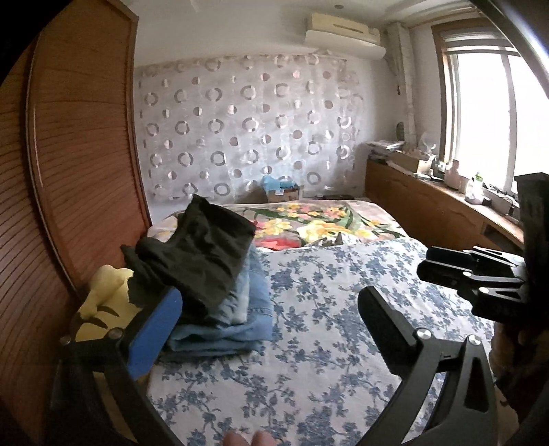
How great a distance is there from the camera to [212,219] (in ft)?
1.181

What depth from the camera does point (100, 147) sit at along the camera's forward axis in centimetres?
62.5

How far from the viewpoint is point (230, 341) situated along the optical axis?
0.251 m

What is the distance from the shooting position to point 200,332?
0.223 metres

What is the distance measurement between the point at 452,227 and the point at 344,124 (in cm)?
136.4

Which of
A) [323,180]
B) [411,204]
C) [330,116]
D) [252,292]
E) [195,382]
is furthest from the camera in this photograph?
[323,180]

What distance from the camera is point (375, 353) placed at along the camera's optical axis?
0.252m

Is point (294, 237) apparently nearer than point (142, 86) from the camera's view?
Yes

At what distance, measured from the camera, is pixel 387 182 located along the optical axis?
1768mm

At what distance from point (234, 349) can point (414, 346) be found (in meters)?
0.254

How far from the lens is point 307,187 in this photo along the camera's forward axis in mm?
2075

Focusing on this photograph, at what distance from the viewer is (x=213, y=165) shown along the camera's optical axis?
6.161ft

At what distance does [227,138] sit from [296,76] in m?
0.882

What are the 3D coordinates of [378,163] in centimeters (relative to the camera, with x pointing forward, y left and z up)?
(185.6, -109.5, 69.2)

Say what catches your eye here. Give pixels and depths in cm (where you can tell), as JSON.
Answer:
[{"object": "wooden wardrobe", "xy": [79, 154]}, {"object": "cluttered wooden ledge", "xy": [446, 202], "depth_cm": 109.7}, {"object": "yellow cloth", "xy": [103, 298], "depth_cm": 39.8}, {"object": "flowered blanket", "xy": [326, 223], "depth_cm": 118.8}]

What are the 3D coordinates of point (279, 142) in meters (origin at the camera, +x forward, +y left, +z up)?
(1.871, -0.099, 0.849)

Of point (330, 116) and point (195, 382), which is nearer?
point (195, 382)

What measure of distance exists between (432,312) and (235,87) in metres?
2.021
